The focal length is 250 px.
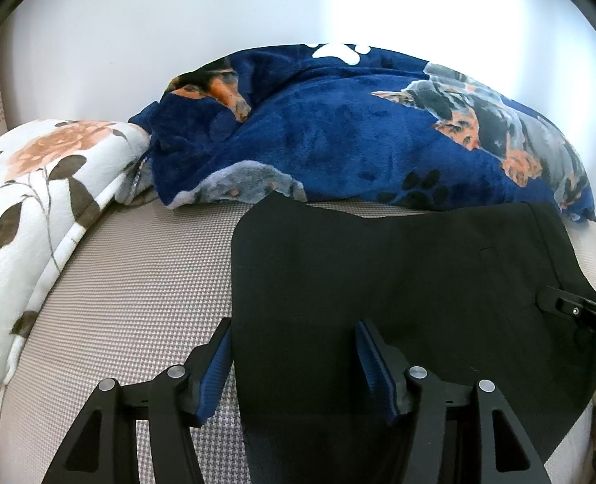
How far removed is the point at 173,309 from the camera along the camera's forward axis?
5.78 inches

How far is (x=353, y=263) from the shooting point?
14.3 cm

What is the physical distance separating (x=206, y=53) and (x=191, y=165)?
0.22 meters

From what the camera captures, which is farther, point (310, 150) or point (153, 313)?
point (310, 150)

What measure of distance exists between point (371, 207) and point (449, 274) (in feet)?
0.37

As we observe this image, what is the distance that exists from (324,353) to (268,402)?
3.5cm

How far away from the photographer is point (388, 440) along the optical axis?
0.252 ft

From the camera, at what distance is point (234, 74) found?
223mm

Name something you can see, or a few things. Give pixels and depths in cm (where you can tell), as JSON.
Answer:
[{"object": "navy dog-print blanket", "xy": [355, 137], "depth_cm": 19.2}, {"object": "white floral quilt", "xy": [30, 210]}]

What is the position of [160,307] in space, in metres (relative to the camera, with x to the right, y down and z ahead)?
(-0.094, 0.044, 0.147)

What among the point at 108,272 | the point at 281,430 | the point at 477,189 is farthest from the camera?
the point at 477,189

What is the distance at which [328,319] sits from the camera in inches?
4.64

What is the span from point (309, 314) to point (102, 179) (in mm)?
265

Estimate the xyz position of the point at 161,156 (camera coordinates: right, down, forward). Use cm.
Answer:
(-13.2, -8.5, 20.7)

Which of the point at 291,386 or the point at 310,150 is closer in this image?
the point at 291,386

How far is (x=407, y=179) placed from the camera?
0.21 metres

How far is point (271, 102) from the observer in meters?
0.22

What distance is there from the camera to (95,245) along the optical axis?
192 millimetres
